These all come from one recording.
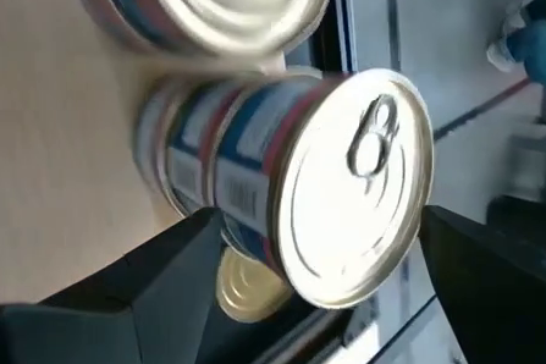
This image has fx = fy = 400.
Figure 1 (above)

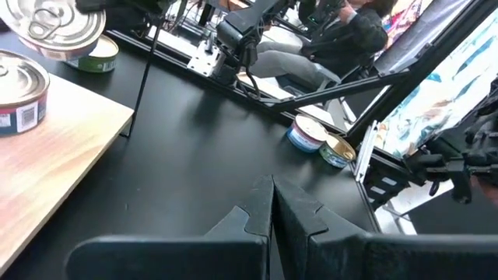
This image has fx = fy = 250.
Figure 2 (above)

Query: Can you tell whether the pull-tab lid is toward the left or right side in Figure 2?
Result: Left
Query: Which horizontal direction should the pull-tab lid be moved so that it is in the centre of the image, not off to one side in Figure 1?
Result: Left
